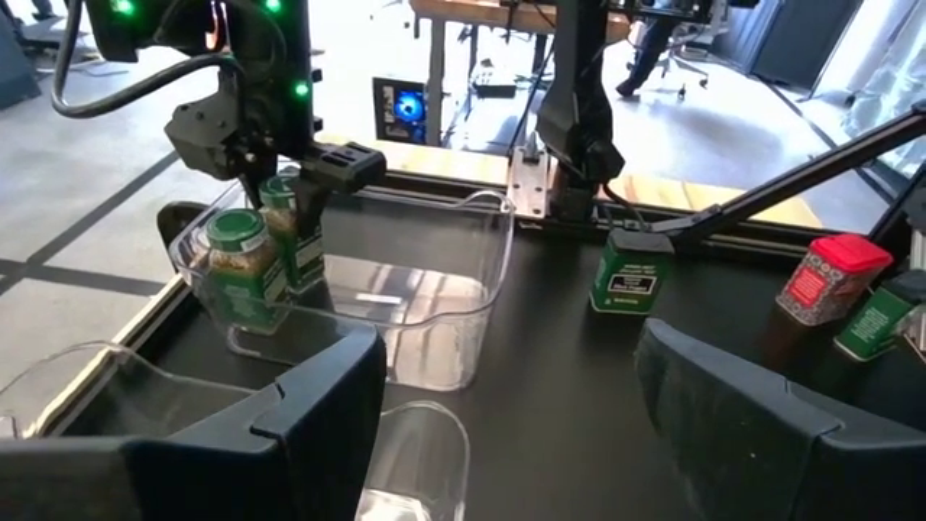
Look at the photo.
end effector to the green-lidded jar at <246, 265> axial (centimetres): 24.9
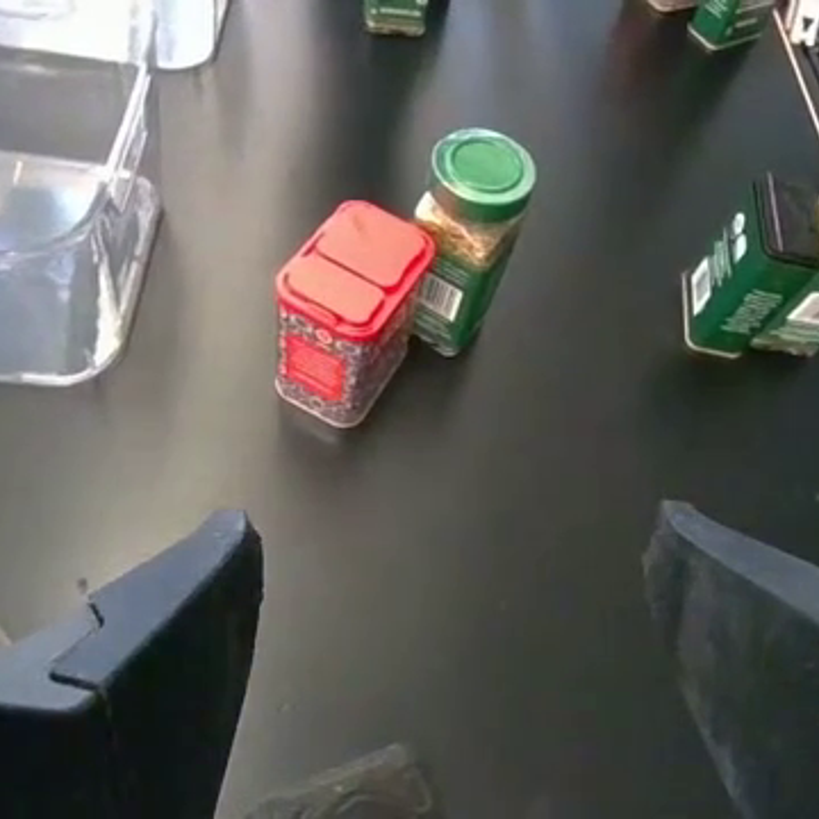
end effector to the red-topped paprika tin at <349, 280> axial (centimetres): 19.7
